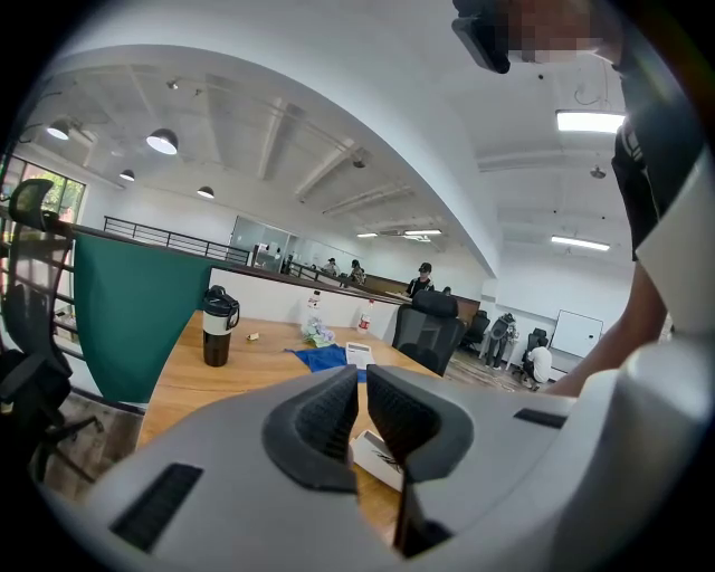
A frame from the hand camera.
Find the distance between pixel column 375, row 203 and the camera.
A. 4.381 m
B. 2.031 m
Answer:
A
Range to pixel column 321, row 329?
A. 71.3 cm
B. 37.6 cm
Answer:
A
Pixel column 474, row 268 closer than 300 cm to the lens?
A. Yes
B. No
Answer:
B
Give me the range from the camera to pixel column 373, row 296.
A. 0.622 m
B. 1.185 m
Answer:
B
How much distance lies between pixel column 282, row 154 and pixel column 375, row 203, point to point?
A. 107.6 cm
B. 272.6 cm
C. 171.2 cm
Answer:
B
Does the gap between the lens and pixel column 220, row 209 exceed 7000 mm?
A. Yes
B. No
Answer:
B
